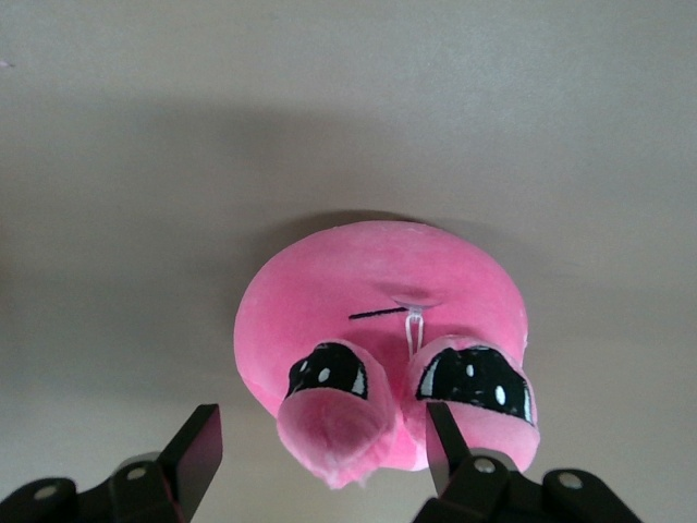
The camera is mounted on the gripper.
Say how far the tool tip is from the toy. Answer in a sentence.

Measured at the fingertips, my distance to the toy is 5.6 centimetres.

